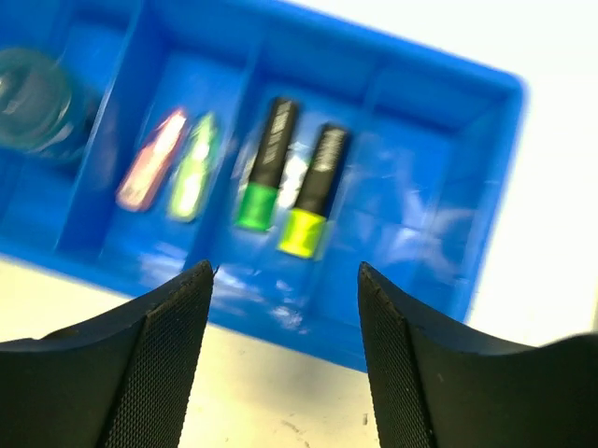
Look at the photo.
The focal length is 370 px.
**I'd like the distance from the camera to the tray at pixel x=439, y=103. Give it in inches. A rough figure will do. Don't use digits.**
Ten inches

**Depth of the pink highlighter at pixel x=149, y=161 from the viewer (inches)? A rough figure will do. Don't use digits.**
Eleven inches

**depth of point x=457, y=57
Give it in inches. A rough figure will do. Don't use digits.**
Nine inches

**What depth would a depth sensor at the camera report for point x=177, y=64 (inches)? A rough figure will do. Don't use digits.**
Eleven inches

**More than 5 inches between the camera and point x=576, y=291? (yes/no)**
Yes

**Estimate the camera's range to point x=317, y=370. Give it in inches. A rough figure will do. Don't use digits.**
Eleven inches

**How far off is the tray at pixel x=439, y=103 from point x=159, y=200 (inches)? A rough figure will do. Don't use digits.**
Nine inches

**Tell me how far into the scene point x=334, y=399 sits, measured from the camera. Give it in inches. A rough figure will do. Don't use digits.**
Eleven inches

